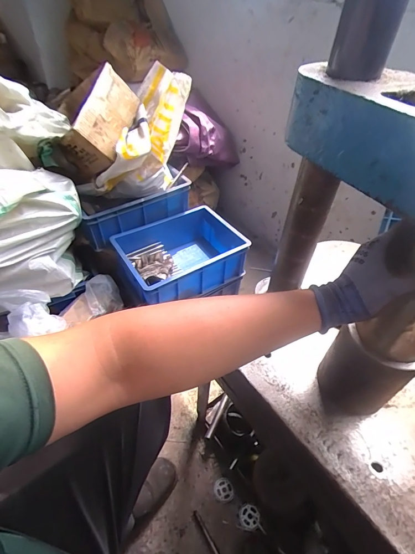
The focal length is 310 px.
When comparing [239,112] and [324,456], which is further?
[239,112]

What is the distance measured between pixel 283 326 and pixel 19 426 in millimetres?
264

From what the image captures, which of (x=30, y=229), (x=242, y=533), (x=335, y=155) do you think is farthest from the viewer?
(x=30, y=229)

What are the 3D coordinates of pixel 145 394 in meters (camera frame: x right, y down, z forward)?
(-0.065, 0.123, 0.325)

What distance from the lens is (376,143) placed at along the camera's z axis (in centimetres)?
31.6

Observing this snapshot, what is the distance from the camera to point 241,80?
1210 millimetres

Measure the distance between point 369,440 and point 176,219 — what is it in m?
0.912

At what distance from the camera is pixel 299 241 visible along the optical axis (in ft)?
1.771

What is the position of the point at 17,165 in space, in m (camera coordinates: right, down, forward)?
(-0.570, -0.335, 0.926)

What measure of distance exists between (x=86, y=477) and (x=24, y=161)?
2.897 ft

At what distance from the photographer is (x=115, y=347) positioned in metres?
0.296

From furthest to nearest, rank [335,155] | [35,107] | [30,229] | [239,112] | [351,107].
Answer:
[239,112]
[35,107]
[30,229]
[335,155]
[351,107]

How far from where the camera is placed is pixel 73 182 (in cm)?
99.2

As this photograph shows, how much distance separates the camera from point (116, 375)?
0.300 metres

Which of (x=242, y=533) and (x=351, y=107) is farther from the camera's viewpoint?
(x=242, y=533)

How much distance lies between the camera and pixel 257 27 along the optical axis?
41.70 inches

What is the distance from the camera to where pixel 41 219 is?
0.875 m

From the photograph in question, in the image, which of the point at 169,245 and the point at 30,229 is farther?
the point at 169,245

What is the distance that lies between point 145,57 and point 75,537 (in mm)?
1605

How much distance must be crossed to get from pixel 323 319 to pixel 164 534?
27.39 inches

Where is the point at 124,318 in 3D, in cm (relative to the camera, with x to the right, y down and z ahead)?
(-8.6, 4.3, 31.8)

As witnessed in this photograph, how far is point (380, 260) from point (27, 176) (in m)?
0.863

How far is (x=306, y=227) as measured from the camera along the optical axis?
519 mm
